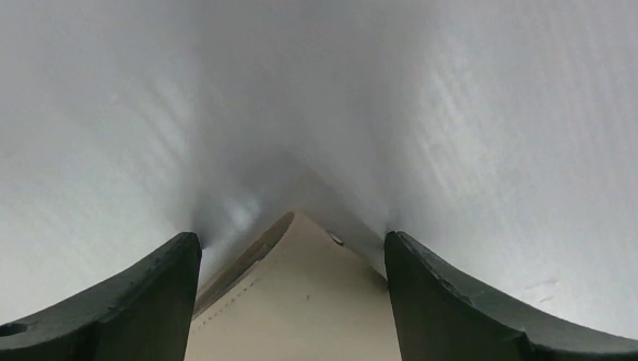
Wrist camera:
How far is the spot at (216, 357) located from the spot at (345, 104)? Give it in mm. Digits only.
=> 100
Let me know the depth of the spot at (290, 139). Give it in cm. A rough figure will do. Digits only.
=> 14
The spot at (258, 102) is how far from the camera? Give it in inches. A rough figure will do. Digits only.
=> 5
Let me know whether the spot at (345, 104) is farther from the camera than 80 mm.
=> yes
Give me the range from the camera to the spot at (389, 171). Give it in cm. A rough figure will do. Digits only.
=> 14
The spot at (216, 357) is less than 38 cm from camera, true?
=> yes
